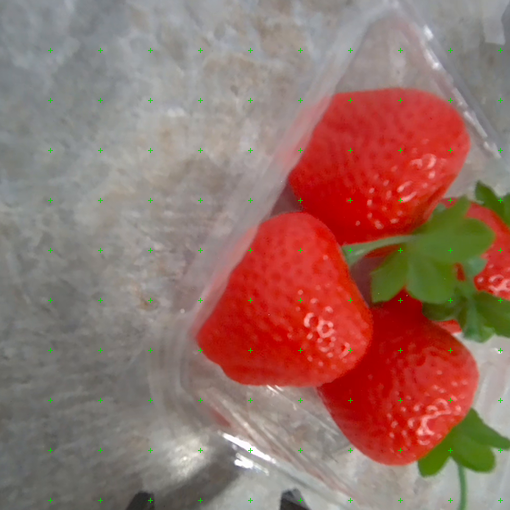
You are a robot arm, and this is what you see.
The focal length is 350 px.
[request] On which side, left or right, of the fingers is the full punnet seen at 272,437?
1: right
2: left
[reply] 1
